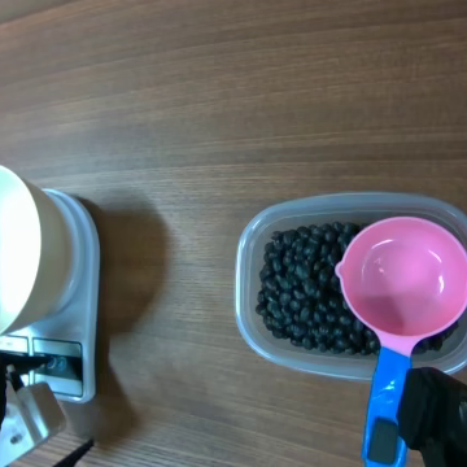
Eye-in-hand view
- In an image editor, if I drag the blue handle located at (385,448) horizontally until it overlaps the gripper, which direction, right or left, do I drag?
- Left
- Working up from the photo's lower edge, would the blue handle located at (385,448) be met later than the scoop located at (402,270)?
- No
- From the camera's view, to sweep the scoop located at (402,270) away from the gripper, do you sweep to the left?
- No
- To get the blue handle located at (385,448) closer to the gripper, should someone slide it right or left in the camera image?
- Left
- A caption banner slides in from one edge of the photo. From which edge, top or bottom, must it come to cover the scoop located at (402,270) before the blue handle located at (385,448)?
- Top
